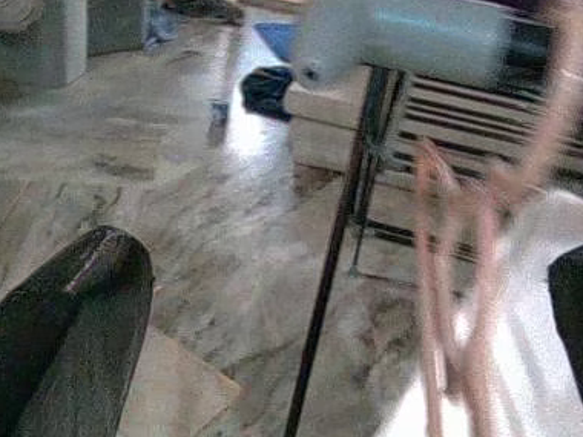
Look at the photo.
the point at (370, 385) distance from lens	1.16 m
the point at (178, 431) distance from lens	1.02 m
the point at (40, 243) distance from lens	1.37 m
